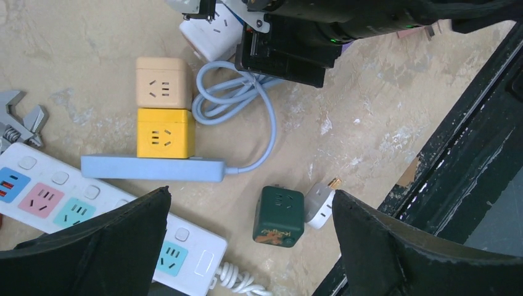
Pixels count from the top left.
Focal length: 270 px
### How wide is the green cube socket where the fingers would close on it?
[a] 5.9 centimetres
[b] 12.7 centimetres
[a]

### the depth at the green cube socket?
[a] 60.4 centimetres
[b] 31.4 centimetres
[b]

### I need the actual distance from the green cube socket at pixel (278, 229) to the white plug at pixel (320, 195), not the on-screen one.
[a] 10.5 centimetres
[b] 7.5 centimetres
[b]

